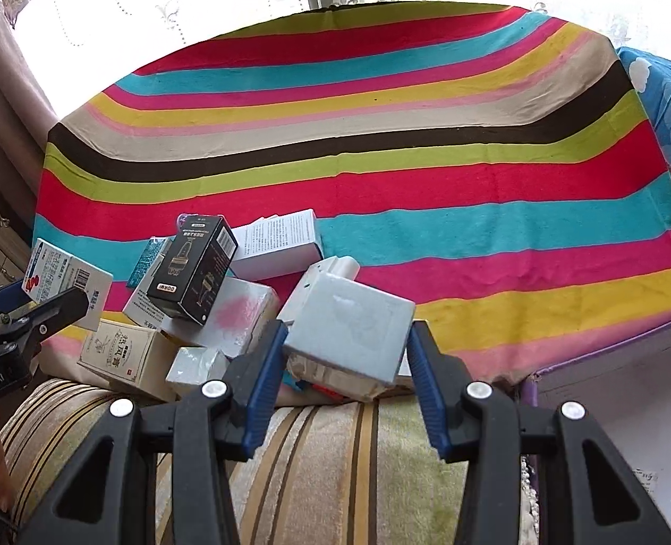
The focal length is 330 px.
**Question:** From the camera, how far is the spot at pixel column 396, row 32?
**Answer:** 485 mm

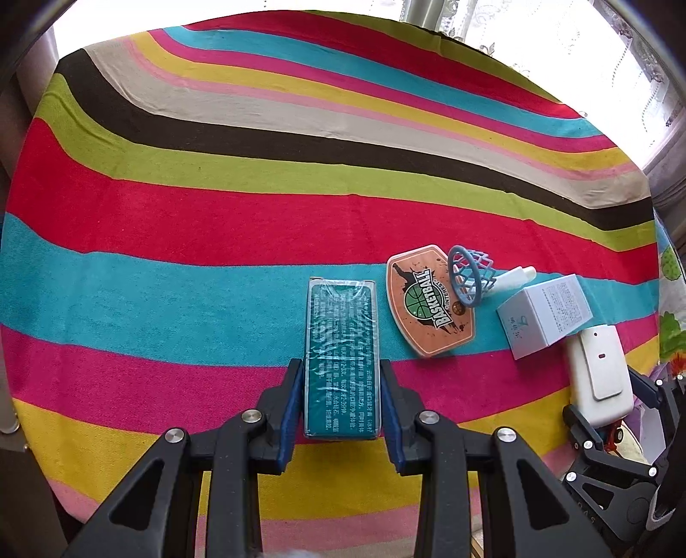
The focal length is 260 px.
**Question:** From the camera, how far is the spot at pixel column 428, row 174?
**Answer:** 233 mm

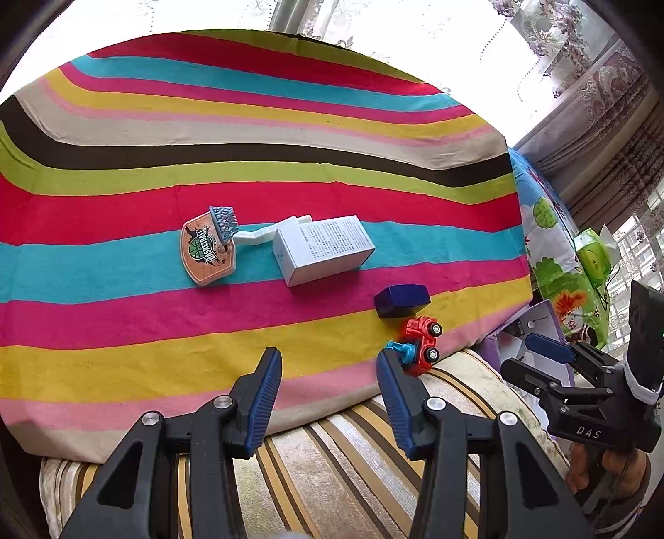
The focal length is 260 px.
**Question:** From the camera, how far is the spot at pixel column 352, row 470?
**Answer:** 134 mm

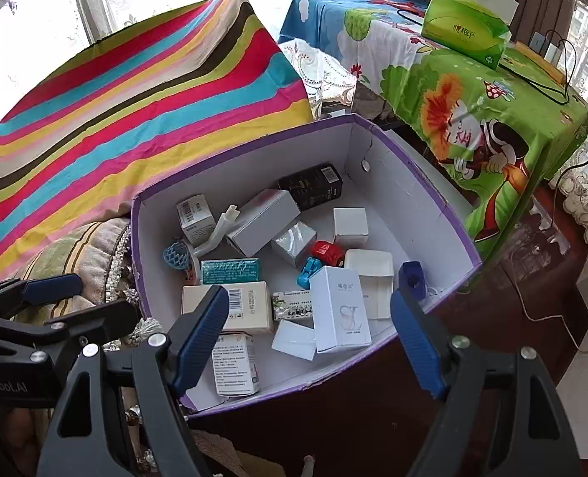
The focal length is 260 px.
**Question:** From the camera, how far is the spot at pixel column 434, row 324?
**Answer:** 81 mm

